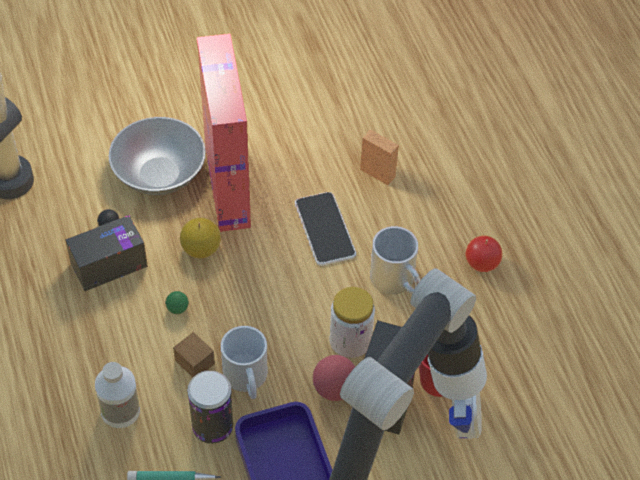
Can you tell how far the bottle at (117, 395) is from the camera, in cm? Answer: 200
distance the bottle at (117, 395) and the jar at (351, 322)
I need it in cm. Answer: 38
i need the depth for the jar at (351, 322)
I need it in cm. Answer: 207
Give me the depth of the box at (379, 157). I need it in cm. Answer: 234
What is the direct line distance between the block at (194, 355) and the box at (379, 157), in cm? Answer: 51
